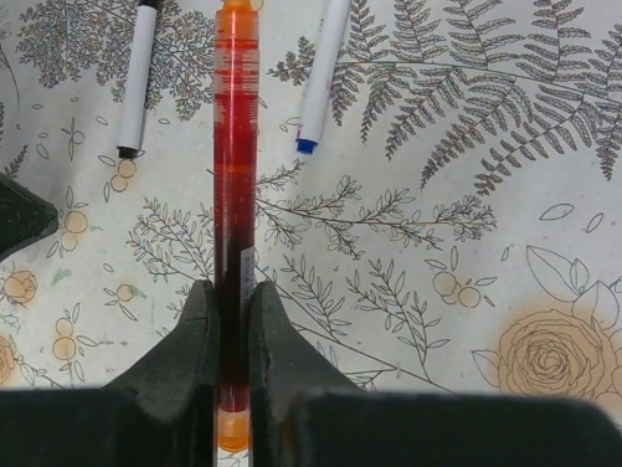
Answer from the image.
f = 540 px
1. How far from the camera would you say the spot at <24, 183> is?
25.2 cm
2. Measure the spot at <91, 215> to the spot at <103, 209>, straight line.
0.7 cm
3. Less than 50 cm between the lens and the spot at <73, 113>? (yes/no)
yes
